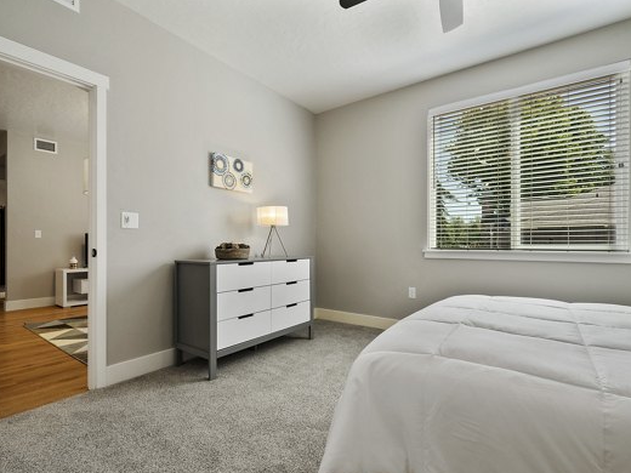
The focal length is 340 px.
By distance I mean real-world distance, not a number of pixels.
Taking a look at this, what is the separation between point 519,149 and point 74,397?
12.7ft

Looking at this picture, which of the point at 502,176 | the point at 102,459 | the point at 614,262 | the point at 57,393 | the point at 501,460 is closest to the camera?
the point at 501,460

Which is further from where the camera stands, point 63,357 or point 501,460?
point 63,357

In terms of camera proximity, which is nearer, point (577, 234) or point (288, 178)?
point (577, 234)

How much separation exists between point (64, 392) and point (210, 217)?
162 cm

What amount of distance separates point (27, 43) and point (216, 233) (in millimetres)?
1767

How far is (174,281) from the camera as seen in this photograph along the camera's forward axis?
2658mm

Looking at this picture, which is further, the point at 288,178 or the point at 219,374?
the point at 288,178

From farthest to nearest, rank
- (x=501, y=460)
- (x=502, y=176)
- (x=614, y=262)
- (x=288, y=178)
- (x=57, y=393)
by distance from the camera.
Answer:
(x=288, y=178)
(x=502, y=176)
(x=614, y=262)
(x=57, y=393)
(x=501, y=460)

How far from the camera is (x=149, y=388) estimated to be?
2.16 m

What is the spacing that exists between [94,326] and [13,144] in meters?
4.40

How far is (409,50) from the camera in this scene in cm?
294

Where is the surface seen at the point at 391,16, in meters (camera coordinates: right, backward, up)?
(0.55, -2.50, 1.61)

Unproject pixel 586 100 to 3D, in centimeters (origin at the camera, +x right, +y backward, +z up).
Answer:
(214, -278, 108)

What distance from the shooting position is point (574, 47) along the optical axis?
9.24 feet

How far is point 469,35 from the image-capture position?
2.76 meters

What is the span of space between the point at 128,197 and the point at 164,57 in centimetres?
116

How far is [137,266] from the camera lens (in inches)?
95.0

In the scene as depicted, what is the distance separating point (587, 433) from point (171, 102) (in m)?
2.99

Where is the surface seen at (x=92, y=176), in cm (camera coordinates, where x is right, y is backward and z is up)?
(-149, -217, 40)

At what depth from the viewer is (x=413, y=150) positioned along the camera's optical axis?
356 cm

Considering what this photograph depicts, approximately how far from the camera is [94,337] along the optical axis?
2.16 metres

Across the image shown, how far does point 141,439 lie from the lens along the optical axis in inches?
62.7
